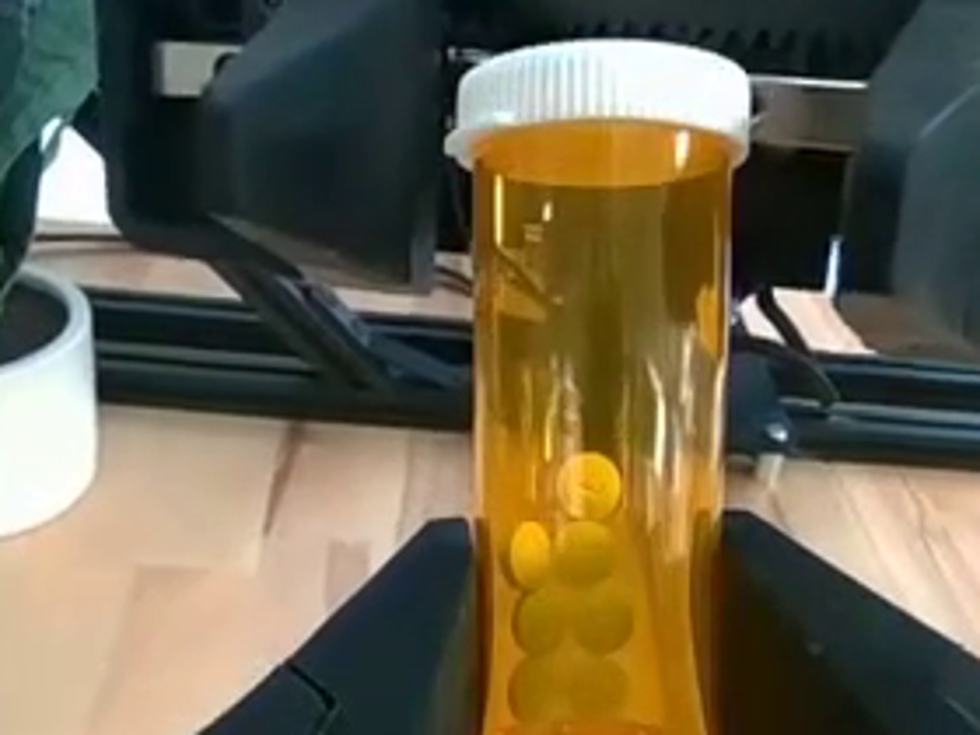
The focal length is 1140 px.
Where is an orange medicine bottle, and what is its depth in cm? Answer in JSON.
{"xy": [600, 120], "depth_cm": 9.6}
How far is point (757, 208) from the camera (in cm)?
17.2
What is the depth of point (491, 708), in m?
0.096
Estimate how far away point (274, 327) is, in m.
0.512
